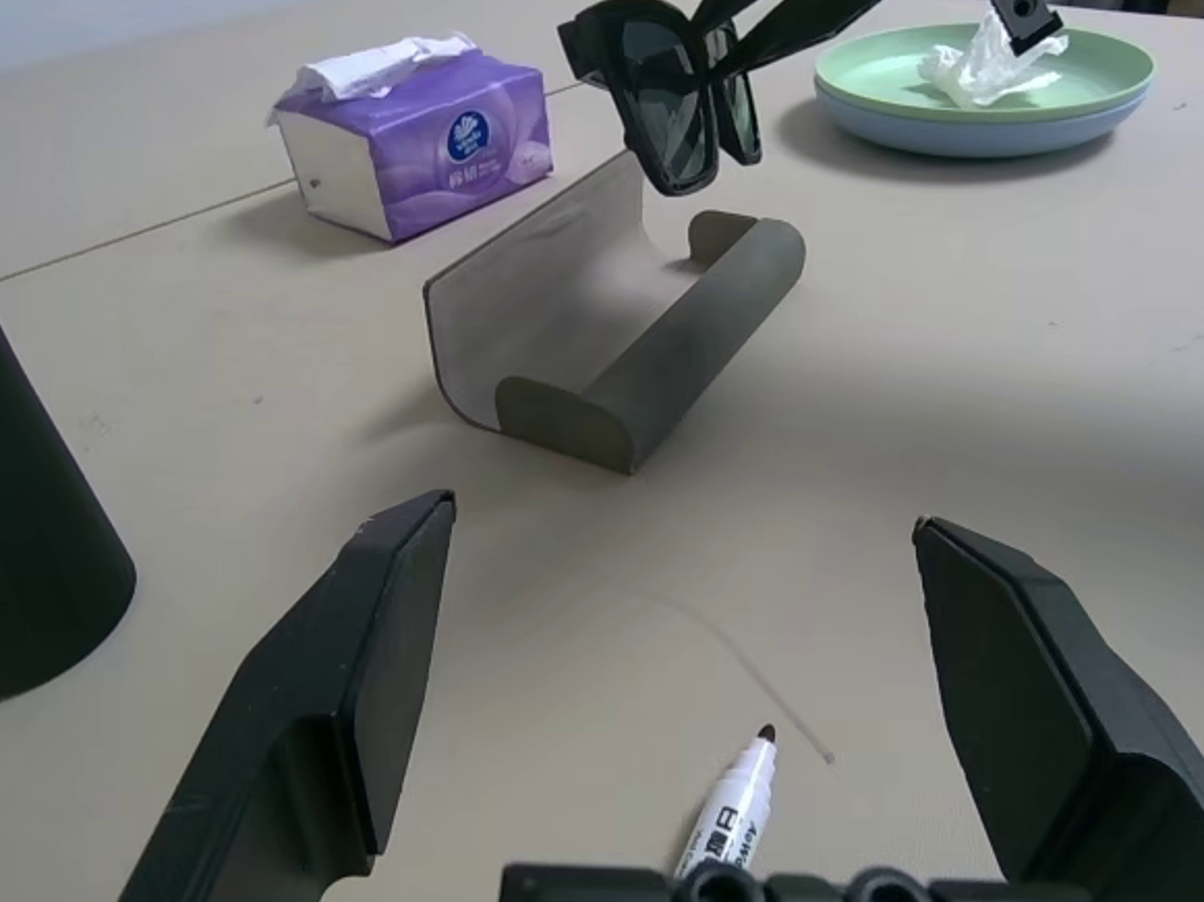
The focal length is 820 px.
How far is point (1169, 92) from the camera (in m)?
0.524
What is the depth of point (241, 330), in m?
0.386
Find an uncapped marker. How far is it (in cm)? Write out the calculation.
Position in the image: (722, 822)
Edge pixels: (710, 796), (767, 821)
Apparent size = sqrt((767 - 710)^2 + (821 - 796)^2) = 62 px
Physical size ≈ 1.4 cm
Depth = focal length * physical size / apparent size = 820 * 1.4 / 62 = 18.5 cm
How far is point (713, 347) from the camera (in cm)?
31.7
